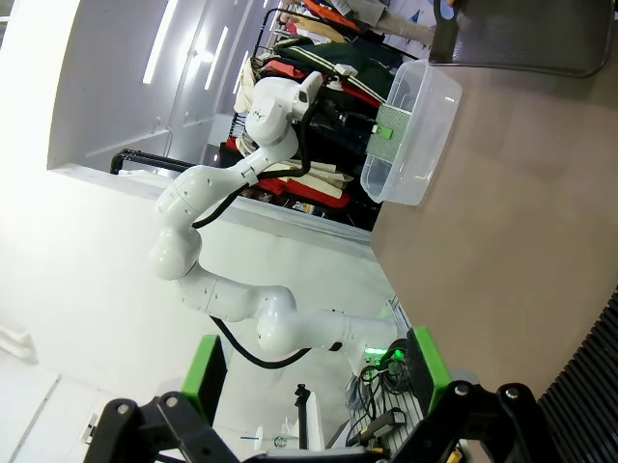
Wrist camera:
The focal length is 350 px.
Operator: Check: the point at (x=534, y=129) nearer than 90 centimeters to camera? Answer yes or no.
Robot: Yes.
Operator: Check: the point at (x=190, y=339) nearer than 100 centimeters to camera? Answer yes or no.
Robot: No.
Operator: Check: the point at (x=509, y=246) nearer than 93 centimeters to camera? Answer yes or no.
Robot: Yes.
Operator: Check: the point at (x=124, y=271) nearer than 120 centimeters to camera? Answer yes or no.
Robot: No.
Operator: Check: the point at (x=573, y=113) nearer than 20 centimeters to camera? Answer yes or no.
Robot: No.
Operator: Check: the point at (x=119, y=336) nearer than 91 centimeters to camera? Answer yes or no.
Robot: No.
